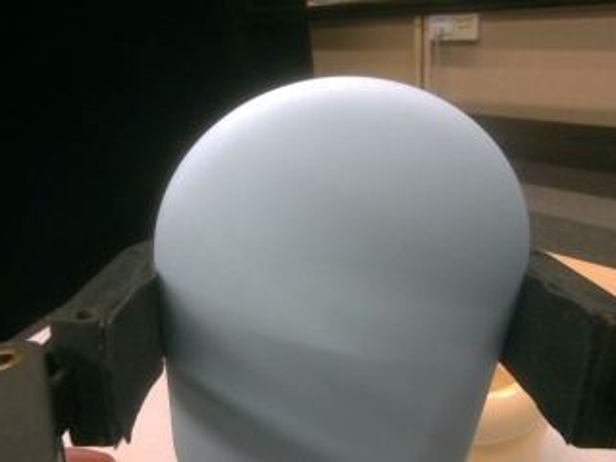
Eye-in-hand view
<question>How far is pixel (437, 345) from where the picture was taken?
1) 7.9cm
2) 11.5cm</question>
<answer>1</answer>
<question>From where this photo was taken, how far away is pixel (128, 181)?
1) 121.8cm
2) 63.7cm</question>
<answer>1</answer>
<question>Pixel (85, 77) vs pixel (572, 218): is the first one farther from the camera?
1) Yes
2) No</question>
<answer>2</answer>
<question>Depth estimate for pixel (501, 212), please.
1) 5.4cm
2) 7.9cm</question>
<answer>2</answer>
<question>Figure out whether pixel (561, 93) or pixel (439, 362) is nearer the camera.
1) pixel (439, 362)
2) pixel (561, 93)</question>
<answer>1</answer>
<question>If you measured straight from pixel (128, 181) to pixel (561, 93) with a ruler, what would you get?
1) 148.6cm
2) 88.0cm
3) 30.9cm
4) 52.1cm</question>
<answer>1</answer>
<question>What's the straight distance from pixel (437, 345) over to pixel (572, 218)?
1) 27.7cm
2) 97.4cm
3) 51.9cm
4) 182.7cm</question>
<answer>4</answer>
